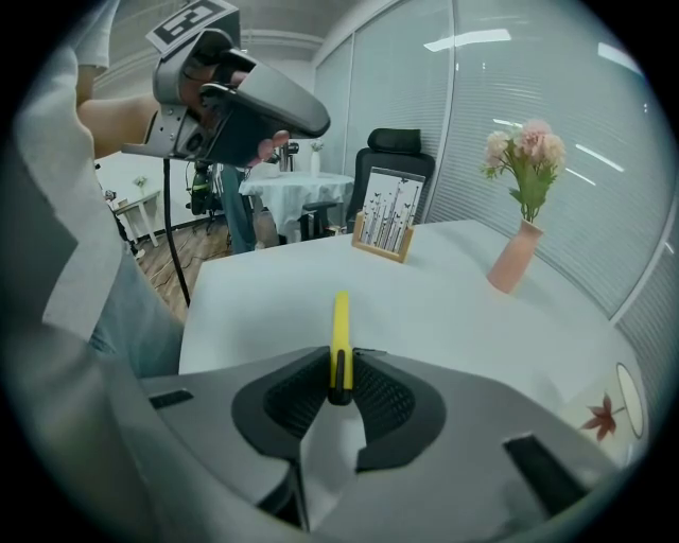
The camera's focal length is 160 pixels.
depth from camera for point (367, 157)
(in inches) approx. 37.3 inches
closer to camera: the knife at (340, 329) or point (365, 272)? the knife at (340, 329)
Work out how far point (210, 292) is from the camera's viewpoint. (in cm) approx. 18.0 centimeters
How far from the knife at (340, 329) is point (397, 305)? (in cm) approx. 9.1 centimeters
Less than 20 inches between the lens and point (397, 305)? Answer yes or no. yes
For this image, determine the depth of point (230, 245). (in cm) approx. 172.5 centimeters
